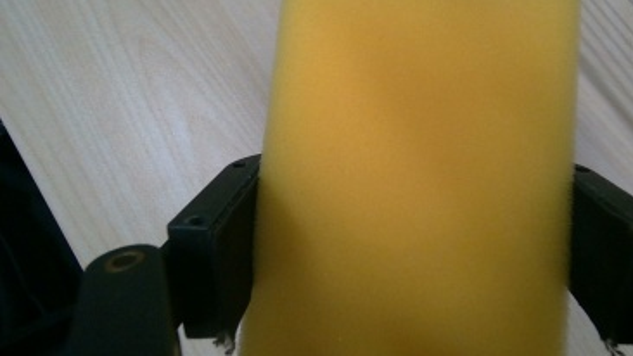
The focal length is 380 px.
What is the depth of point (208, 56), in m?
0.164
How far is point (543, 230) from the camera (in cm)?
8.0
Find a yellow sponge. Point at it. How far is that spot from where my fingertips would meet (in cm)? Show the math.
Where the fingertips would meet: pixel (395, 170), depth ≈ 11.2 cm
Yellow sponge: pixel (414, 203), depth ≈ 8.0 cm
Ahead = object depth − fingertip depth = 8.0 − 11.2 = -3.2 cm
Right of the fingertips ≈ 0.1 cm
Down from the fingertips ≈ 0.5 cm
Total distance = √(ahead² + right² + down²) = √((-3.2)² + 0.1² + 0.5²) = 3.2 cm
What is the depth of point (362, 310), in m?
0.079
